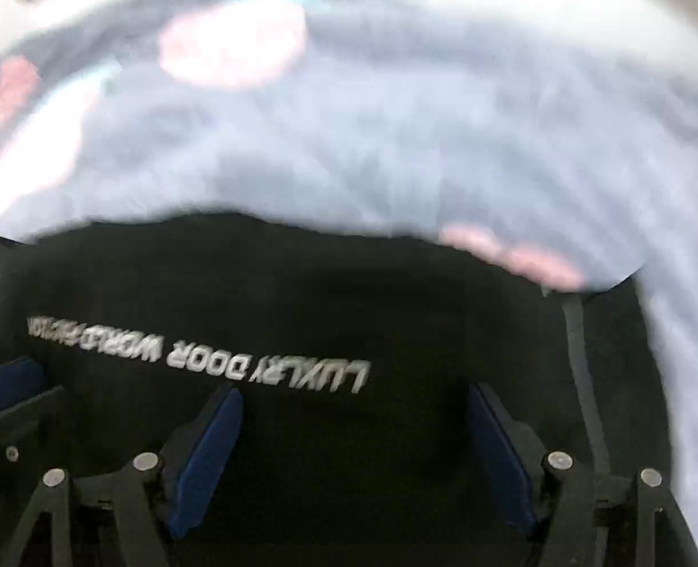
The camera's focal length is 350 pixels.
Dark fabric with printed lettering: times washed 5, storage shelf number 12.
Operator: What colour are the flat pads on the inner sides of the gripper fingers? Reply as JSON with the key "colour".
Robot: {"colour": "blue"}
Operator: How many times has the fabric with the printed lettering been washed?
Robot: It has been washed 5 times.
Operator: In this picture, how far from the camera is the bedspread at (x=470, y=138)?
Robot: The bedspread at (x=470, y=138) sits 28.6 cm from the camera.
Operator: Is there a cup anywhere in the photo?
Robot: No, there isn't.
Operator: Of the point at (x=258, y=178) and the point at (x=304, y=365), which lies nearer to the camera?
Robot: Comparing the point at (x=258, y=178) and the point at (x=304, y=365), the smaller distance from the camera belongs to the point at (x=304, y=365).
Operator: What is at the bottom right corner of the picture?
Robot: Part of a gripper
